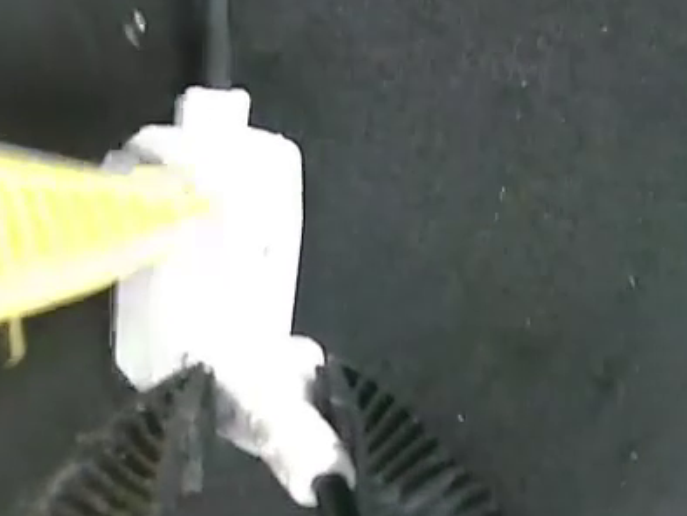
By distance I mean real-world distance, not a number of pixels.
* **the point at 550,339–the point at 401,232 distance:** 40 millimeters
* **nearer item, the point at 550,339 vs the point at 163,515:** the point at 163,515
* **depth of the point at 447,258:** 154 millimeters
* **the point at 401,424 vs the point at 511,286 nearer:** the point at 401,424
